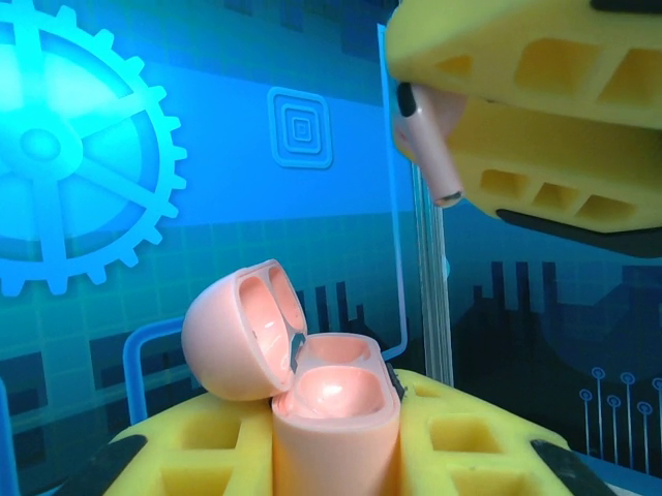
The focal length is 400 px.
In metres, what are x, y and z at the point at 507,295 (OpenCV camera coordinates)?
(0.307, 0.083, 0.697)

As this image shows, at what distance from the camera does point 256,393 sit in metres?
0.068

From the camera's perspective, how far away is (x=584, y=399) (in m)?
0.622

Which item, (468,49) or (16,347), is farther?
(16,347)

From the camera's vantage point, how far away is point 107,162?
0.427m

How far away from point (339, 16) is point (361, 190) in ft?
0.950

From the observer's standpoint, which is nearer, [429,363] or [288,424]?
[288,424]

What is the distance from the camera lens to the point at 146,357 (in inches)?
17.59

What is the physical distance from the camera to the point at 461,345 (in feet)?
2.537

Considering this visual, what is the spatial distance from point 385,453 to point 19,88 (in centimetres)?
47.5

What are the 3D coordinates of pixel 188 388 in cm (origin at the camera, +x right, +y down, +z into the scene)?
(-16.9, 16.8, 47.8)

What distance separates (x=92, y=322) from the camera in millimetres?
412

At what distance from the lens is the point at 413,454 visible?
62 mm

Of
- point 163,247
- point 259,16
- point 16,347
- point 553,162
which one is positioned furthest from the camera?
point 259,16

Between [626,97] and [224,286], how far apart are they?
72mm

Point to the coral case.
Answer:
(336, 414)

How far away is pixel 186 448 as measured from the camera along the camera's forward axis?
2.66 inches

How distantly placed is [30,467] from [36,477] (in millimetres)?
12
